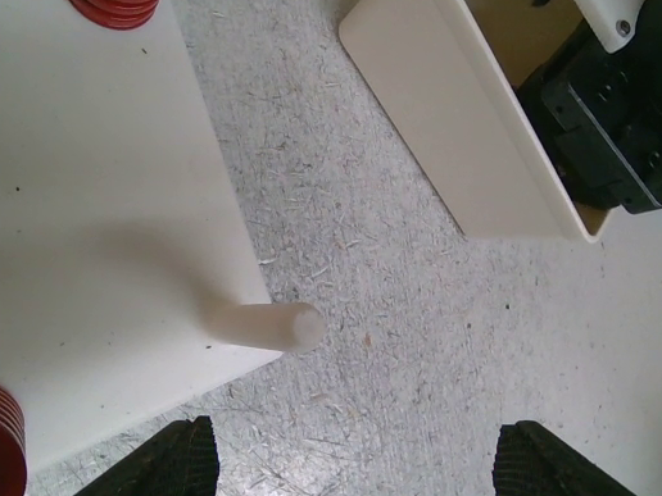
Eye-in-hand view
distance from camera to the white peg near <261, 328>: 13.9 cm
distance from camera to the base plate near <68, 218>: 15.8 cm
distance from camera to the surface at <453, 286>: 26.5 cm
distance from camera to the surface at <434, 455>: 24.5 cm
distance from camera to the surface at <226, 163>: 20.4 cm
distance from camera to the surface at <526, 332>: 29.4 cm
